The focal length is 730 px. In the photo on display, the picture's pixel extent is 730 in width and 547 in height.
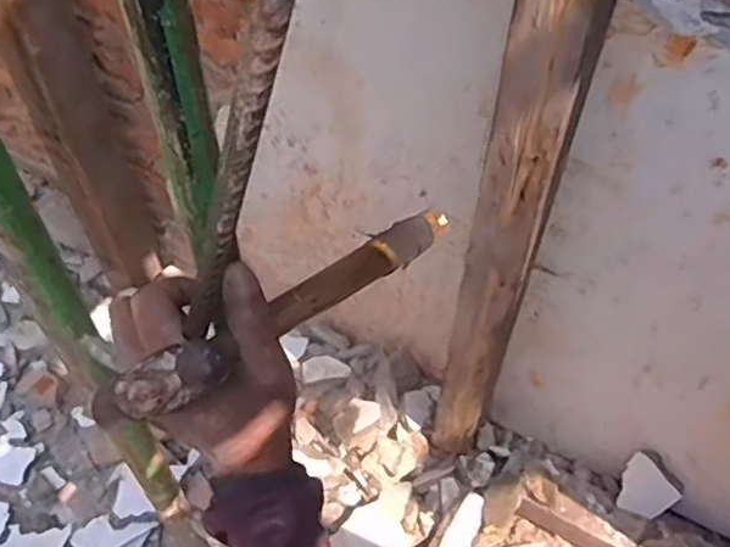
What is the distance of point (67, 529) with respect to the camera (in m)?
1.39

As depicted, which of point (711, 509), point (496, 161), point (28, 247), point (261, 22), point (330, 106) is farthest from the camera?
point (711, 509)

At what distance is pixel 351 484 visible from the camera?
140.3 cm

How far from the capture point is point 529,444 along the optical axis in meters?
1.49

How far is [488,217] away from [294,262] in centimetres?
61.8

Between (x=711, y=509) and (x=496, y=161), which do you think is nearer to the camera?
(x=496, y=161)

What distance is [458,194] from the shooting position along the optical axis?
113.3 centimetres

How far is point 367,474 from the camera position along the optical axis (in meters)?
1.42

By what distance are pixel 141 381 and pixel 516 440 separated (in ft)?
4.11

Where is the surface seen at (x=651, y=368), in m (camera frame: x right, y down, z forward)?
(0.454, 0.154, 1.185)

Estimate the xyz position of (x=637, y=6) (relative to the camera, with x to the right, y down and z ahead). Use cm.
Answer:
(28.2, -27.6, 79.9)

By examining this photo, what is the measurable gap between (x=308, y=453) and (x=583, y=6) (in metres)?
0.97

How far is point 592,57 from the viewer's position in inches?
32.59

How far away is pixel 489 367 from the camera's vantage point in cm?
118.9

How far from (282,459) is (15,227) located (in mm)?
238

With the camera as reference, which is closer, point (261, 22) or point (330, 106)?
point (261, 22)

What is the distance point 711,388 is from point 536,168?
54.1 centimetres

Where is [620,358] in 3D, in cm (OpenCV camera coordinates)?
(41.2, 14.1, 120.4)

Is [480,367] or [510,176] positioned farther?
[480,367]

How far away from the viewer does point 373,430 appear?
1450mm

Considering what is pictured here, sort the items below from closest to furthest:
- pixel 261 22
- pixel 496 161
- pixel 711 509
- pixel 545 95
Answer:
pixel 261 22, pixel 545 95, pixel 496 161, pixel 711 509

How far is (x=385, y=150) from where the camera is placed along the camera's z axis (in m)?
1.14

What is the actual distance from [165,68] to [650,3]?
65.4cm
